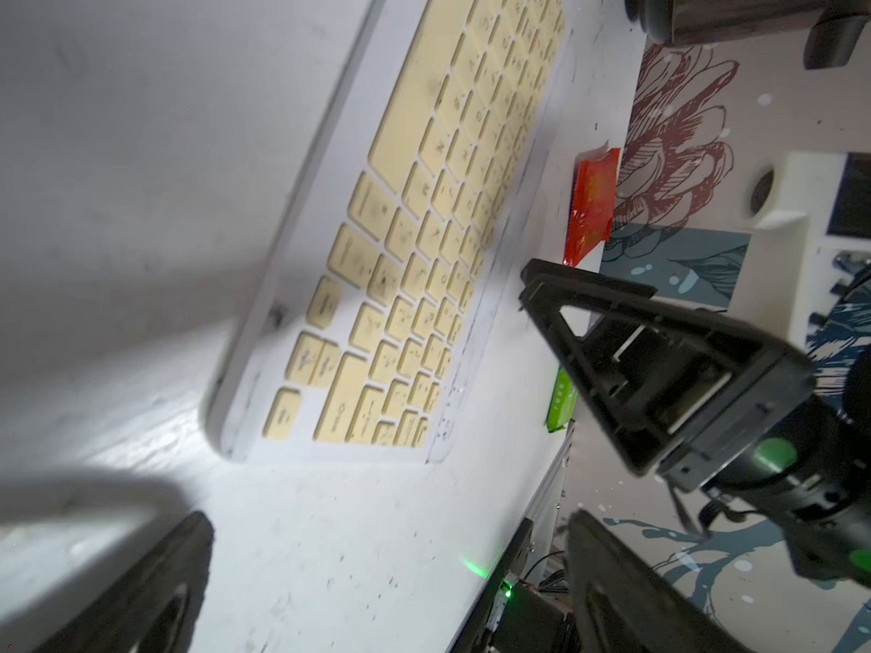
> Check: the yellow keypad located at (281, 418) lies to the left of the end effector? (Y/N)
Y
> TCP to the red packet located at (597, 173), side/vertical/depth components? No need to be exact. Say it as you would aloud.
one hundred eighty millimetres right; fifty-one millimetres up; two hundred sixty-nine millimetres forward
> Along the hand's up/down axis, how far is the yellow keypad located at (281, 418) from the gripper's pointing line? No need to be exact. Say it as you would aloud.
ten millimetres up
